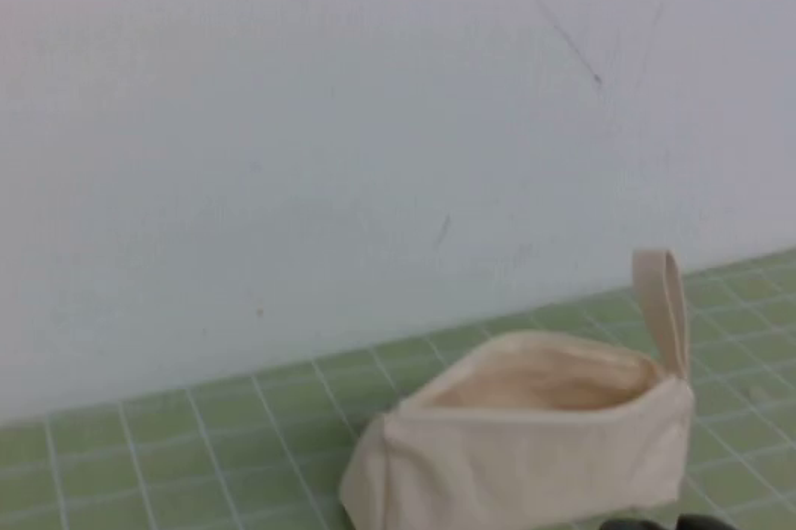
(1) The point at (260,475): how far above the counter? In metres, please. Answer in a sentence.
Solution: Relative to the counter, the height of the point at (260,475) is 0.000 m.
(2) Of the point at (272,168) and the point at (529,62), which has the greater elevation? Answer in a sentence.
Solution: Of the point at (272,168) and the point at (529,62), the point at (529,62) is higher.
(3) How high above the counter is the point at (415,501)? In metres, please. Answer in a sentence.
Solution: Measured up from the counter, the point at (415,501) is at 0.051 m.
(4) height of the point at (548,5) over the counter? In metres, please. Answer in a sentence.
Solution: Relative to the counter, the height of the point at (548,5) is 0.238 m.
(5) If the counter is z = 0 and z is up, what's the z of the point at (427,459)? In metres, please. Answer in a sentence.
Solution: Measured up from the counter, the point at (427,459) is at 0.075 m.
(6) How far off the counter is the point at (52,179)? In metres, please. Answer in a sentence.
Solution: Measured up from the counter, the point at (52,179) is at 0.157 m.
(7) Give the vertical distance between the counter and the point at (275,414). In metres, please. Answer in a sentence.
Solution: Measured up from the counter, the point at (275,414) is at 0.000 m.
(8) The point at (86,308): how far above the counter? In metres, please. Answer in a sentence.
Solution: Measured up from the counter, the point at (86,308) is at 0.067 m.
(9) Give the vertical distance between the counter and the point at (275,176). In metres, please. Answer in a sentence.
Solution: Measured up from the counter, the point at (275,176) is at 0.142 m.
